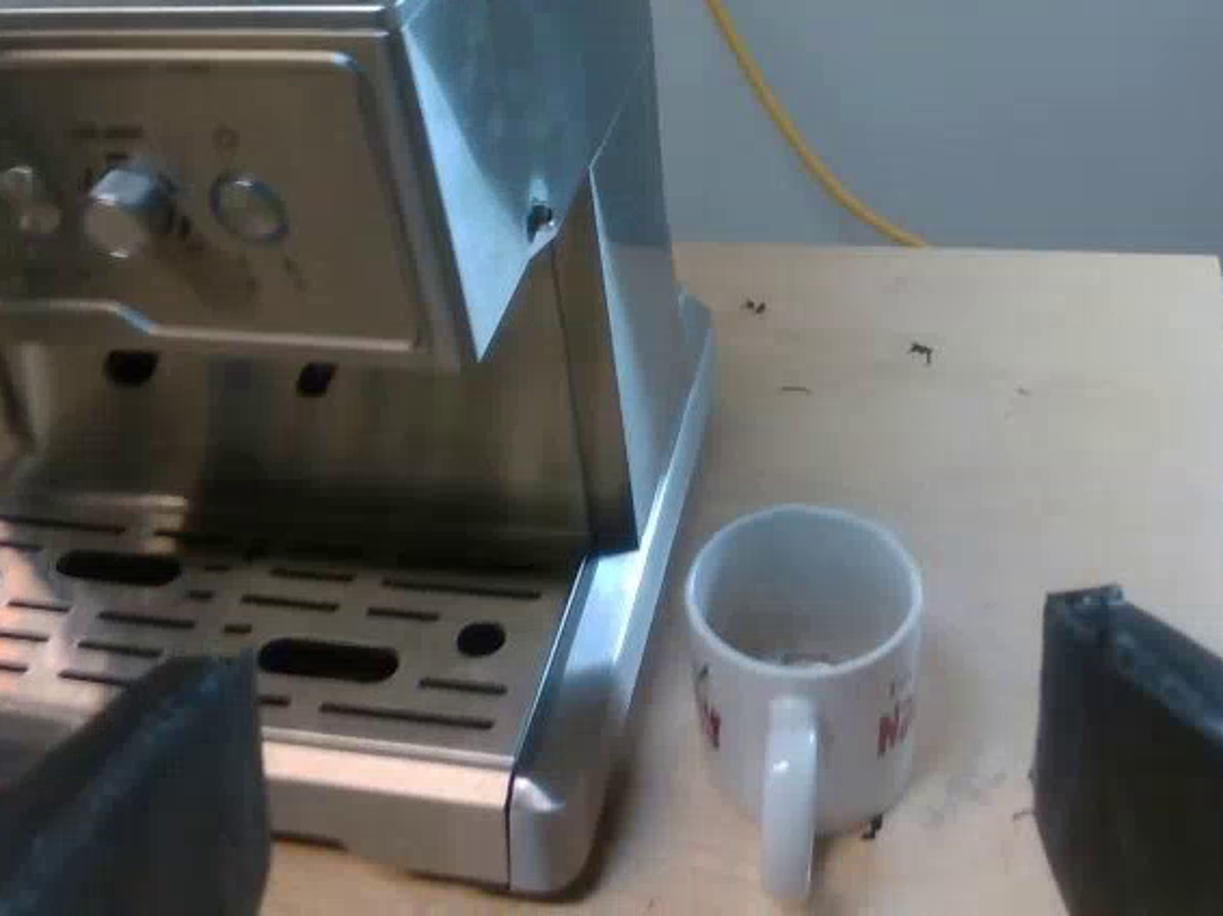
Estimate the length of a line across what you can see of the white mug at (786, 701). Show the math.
Physical size ≈ 7.6 cm
Edges: (696, 701), (915, 701)
Size in pixels = 915 - 696 = 219 px
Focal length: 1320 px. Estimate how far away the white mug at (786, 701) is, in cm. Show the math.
Depth = focal length * physical size / size in pixels = 1320 * 7.6 / 219 = 45.8 cm
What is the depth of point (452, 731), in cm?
47.2
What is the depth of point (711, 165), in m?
1.418
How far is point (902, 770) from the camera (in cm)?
49.0
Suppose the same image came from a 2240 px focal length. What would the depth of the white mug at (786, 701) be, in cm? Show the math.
Depth = focal length * physical size / size in pixels = 2240 * 7.6 / 219 = 77.7 cm
